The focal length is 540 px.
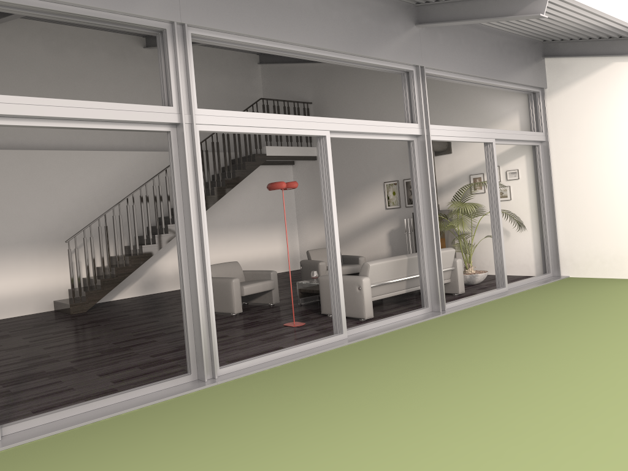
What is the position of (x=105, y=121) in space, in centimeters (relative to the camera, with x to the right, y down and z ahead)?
(-164, -73, 427)

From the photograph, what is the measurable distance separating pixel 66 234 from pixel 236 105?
570 cm

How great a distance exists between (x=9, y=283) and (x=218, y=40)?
23.4 ft

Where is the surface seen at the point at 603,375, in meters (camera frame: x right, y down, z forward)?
(2.11, 1.17, 3.96)

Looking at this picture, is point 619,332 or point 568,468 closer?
point 568,468

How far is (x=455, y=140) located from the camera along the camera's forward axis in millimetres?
7199

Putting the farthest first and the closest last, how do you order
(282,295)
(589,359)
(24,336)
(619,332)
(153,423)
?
(282,295) → (24,336) → (619,332) → (589,359) → (153,423)

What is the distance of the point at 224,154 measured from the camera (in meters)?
11.6

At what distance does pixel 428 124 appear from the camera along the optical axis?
677 cm

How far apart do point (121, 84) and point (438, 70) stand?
26.2ft

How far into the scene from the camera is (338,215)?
504 inches

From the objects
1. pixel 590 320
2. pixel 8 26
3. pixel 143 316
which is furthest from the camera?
pixel 8 26

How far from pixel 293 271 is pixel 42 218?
5793 millimetres

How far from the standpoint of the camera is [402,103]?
437 inches

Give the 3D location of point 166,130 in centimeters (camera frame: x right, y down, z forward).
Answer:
(-125, -72, 462)

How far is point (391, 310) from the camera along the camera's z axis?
723 centimetres

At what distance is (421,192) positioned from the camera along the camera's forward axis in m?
6.79

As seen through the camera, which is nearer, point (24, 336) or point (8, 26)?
point (24, 336)

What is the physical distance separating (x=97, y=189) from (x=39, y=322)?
119 inches

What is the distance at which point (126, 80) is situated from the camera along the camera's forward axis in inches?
485

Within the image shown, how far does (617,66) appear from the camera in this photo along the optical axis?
8.00m

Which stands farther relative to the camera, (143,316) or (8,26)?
(8,26)

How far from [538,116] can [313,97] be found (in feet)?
19.1
